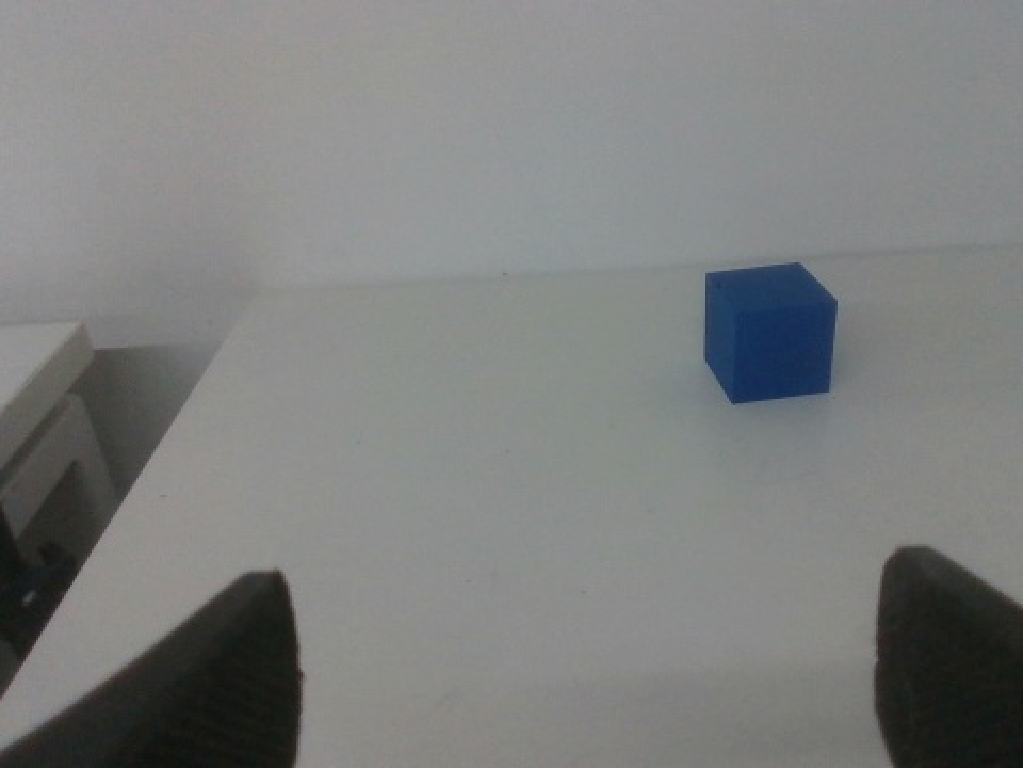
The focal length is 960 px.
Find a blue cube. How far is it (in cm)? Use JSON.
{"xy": [768, 306], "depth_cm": 46.1}
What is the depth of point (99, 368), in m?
0.653
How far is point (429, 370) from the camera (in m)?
0.529
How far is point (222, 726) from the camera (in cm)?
9.6
